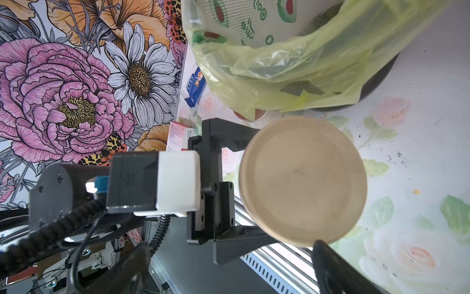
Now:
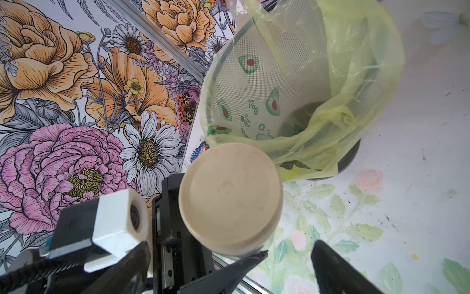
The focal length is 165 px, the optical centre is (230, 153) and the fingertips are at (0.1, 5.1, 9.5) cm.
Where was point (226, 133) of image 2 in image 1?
[219, 42]
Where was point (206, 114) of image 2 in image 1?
[191, 12]
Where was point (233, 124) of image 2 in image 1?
[230, 32]
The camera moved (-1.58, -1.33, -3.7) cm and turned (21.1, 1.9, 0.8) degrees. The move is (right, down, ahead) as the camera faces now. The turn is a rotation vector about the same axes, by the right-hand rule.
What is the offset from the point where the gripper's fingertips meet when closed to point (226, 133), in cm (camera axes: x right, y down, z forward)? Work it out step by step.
Match in image 1: (219, 42)
Lens distortion: small, but non-square pixels can throw off triangulation
Depth by eye ≈ 26.8 cm
Right of the camera ≈ -0.7 cm
Down from the camera ≈ -3.1 cm
Offset = (right, down, depth) − fingertips = (-0.7, -3.1, 26.8) − (0.1, 5.1, 9.5) = (-0.8, -8.2, 17.3) cm
Would the fingertips close on that exact spot? no
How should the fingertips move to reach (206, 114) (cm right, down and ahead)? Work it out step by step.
Match in image 1: (191, 12)
Lens distortion: small, but non-square pixels can throw off triangulation
Depth by eye ≈ 27.1 cm
Right of the camera ≈ -3.9 cm
Down from the camera ≈ -6.0 cm
Offset = (right, down, depth) − fingertips = (-3.9, -6.0, 27.1) − (0.1, 5.1, 9.5) = (-4.0, -11.1, 17.6) cm
Would the fingertips close on that exact spot? no
